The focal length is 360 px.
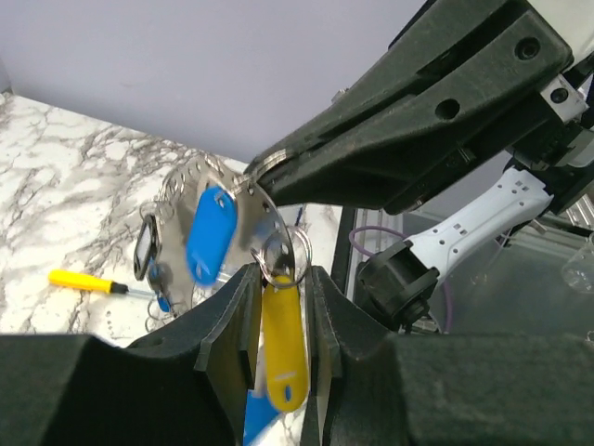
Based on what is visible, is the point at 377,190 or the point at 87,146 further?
the point at 87,146

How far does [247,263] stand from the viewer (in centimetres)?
14.1

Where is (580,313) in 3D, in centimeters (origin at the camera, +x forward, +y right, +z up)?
(63.3, 49.4, -15.2)

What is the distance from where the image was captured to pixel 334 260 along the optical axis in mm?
600

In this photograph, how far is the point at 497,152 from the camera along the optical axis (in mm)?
165

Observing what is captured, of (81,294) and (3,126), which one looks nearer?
(81,294)

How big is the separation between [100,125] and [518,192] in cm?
72.5

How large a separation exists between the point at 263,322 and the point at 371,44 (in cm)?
53.4

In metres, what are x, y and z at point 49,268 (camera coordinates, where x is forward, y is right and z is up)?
(0.487, -0.339, -0.055)

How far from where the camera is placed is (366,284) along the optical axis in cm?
44.2

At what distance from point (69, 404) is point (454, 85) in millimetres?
149

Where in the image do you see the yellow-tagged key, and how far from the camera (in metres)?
(283, 358), 0.134 metres

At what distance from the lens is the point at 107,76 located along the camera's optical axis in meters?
0.680

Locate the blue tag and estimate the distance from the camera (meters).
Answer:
(212, 234), 0.143 meters

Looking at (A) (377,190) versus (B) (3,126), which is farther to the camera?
(B) (3,126)

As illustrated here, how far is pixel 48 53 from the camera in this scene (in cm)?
67.0

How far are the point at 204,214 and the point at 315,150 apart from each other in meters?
0.050

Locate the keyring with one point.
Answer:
[261,261]

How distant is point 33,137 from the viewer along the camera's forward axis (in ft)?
2.114

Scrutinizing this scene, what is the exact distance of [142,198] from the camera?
60.1 cm
